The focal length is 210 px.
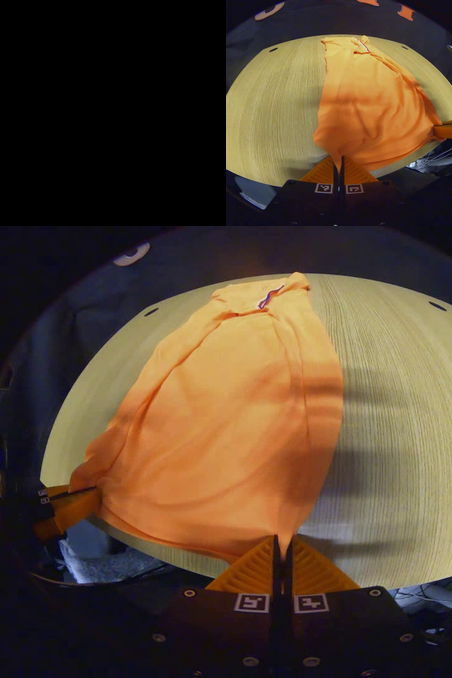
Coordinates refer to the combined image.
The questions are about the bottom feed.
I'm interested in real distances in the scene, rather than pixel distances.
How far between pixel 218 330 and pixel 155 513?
0.853ft

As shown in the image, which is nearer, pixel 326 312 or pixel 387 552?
pixel 387 552

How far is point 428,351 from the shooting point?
12.0cm

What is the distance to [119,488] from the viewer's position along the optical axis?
197 mm

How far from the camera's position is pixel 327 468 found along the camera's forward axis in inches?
5.14

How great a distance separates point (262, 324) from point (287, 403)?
155mm

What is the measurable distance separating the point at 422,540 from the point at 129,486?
0.269m

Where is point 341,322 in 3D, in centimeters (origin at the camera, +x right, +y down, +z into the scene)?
(13.7, -20.2, 18.4)

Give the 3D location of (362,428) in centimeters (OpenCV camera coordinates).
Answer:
(10.4, -2.3, 12.9)

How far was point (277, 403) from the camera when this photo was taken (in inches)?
6.33

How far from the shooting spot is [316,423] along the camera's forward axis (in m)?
0.142

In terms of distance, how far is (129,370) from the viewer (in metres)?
0.301

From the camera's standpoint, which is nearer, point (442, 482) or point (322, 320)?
point (442, 482)

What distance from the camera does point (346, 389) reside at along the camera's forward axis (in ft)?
0.478

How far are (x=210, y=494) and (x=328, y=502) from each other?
8.9cm

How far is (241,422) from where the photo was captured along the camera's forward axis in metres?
0.167

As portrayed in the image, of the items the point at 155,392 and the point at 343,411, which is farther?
the point at 155,392
